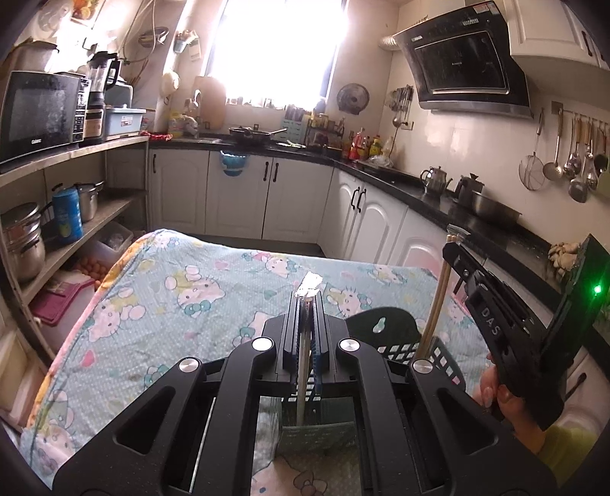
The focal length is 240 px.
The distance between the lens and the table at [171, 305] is 332 mm.
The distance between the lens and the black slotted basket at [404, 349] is 209 mm.
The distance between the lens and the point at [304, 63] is 1683 mm.
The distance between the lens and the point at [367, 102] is 1820 mm.
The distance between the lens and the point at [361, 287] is 498 mm.
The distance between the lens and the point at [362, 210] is 1164 mm.
